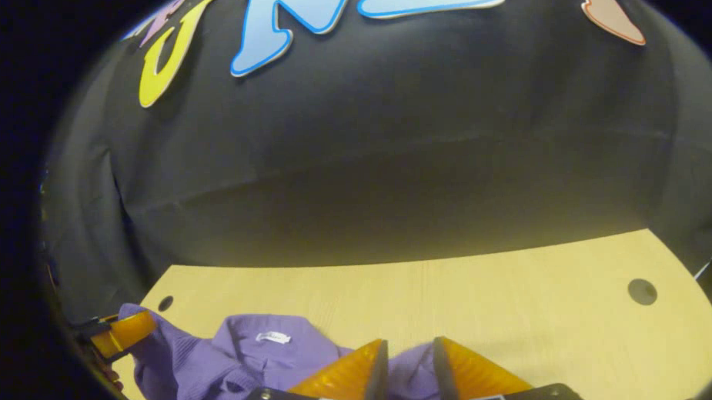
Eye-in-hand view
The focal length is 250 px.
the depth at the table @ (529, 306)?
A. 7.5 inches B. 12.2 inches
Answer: A
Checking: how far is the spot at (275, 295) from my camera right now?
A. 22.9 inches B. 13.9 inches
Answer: B
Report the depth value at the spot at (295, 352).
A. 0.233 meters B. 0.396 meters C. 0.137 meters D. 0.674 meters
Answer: A
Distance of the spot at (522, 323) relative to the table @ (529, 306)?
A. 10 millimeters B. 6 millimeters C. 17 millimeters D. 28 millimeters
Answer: D
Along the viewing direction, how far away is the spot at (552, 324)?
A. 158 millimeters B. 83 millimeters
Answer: A
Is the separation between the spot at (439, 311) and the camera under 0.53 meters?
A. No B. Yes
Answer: B
